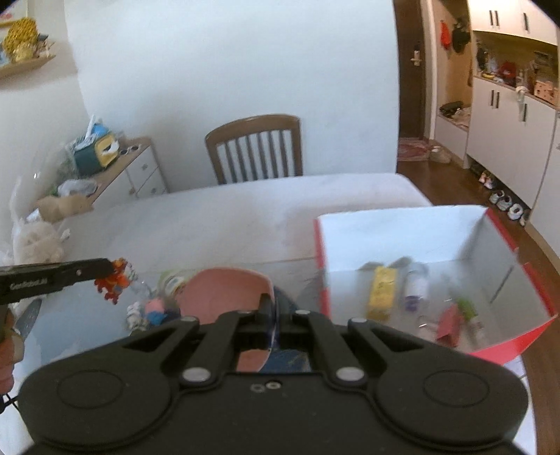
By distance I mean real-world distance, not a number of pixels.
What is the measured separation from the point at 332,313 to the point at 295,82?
1069mm

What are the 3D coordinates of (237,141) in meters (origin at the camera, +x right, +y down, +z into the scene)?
(-0.178, -0.470, 1.177)

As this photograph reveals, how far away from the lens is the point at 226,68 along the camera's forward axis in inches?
38.61

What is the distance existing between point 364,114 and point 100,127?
4.408 ft

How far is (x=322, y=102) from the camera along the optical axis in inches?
42.92

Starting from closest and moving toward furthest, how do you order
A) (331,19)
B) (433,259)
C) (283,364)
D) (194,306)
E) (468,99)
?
1. (194,306)
2. (283,364)
3. (433,259)
4. (331,19)
5. (468,99)

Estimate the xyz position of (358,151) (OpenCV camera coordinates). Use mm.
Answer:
(433, -459, 1249)

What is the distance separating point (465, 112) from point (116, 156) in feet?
9.669

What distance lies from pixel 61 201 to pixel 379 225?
0.989 m

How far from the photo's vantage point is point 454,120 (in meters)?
2.013

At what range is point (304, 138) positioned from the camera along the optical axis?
3.981ft

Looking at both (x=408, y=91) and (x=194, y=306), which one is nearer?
(x=194, y=306)

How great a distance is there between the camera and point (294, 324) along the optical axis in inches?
3.90

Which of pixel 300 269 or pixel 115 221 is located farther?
pixel 115 221

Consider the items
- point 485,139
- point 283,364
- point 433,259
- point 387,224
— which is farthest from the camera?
point 485,139

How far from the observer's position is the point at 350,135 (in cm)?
119.3

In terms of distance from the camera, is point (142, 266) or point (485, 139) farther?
point (485, 139)

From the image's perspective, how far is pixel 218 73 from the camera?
0.995 metres

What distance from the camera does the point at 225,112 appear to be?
3.682ft

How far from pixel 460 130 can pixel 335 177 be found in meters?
2.319

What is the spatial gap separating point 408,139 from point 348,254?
2.897 meters

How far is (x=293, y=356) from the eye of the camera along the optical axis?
30.0 centimetres

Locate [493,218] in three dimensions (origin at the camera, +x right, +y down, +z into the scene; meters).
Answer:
(0.322, -0.032, 0.283)
